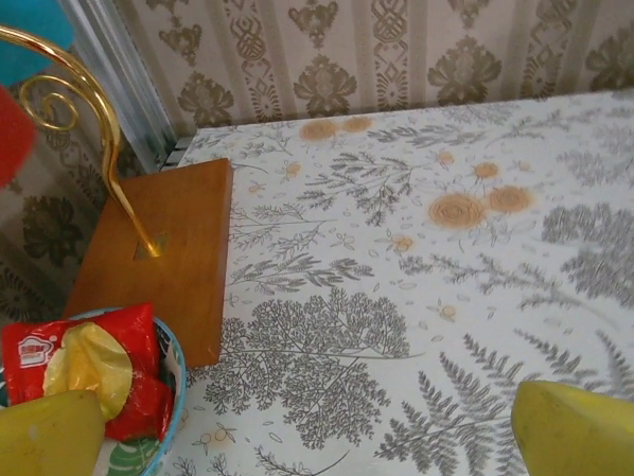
(1) Would turning the camera right swing it away from or toward the bowl near 128,465?
Solution: away from
(2) Sweeping your eyes across from the left edge, would the bowl near 128,465 be seen before or after the midpoint?
Solution: before
